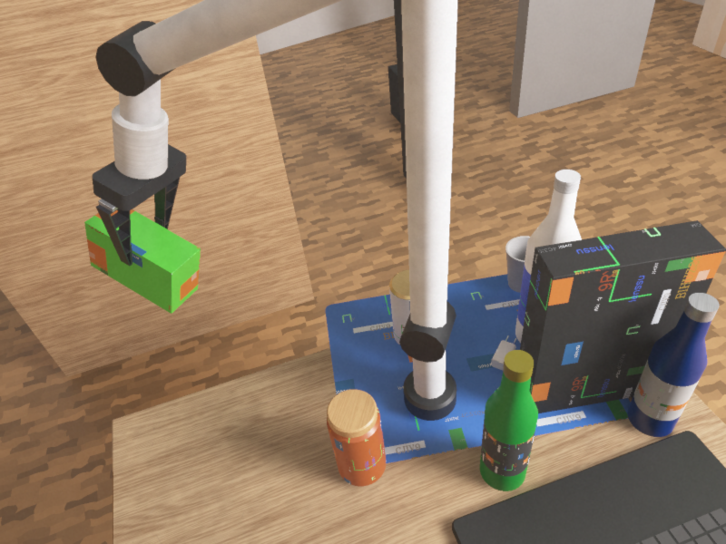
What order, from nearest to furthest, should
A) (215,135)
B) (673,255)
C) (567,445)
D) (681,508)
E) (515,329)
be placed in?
(673,255)
(681,508)
(567,445)
(515,329)
(215,135)

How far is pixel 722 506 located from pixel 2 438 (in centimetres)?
184.3

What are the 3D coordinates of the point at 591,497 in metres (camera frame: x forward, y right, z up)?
(0.682, 0.283, -0.279)

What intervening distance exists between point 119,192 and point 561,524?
2.186ft

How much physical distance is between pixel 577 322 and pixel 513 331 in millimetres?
245

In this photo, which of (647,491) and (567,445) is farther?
(567,445)

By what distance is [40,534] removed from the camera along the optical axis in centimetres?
143.7

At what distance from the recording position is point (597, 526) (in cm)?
65.7

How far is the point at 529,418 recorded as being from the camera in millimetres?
614

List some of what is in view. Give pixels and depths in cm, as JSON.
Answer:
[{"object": "box", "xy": [152, 260], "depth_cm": 77.1}, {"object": "bottle", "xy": [509, 425], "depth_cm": 61.5}, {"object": "jar", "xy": [357, 437], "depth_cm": 65.4}]

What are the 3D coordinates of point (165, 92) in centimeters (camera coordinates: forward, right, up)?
(136.7, -49.0, 44.5)

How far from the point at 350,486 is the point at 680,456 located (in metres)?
0.43

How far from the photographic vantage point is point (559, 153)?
2529 millimetres

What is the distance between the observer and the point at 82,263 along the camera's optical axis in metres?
1.58

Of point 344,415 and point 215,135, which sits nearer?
point 344,415

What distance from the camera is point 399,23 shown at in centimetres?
202.1

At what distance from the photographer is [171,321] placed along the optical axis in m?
1.82

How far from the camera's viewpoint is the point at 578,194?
7.508 feet
